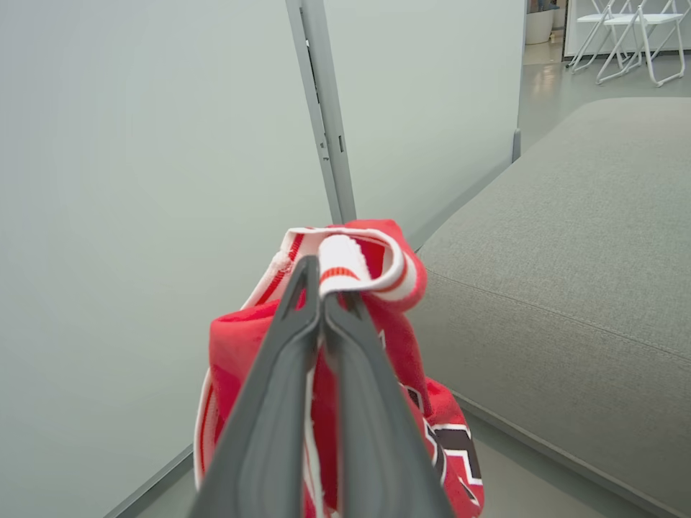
The camera is separated from pixel (51, 393) by 44.9 cm.
Pixel (659, 452) sits 41.7 cm from the camera.
Of pixel (668, 350) and pixel (147, 363), the one sitting further away is pixel (147, 363).
